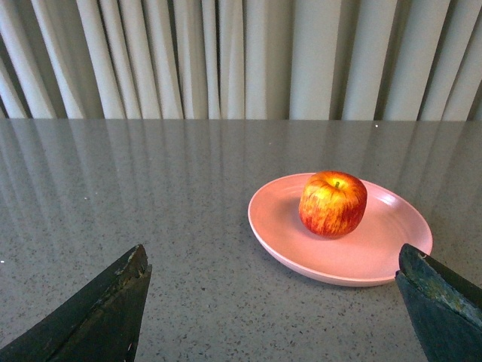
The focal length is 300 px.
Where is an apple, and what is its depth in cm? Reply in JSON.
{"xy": [332, 207], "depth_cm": 29.9}
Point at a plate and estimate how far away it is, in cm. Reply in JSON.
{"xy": [362, 258], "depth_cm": 30.9}
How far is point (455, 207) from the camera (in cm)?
40.1
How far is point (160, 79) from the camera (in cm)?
67.4
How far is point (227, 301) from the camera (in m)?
0.266
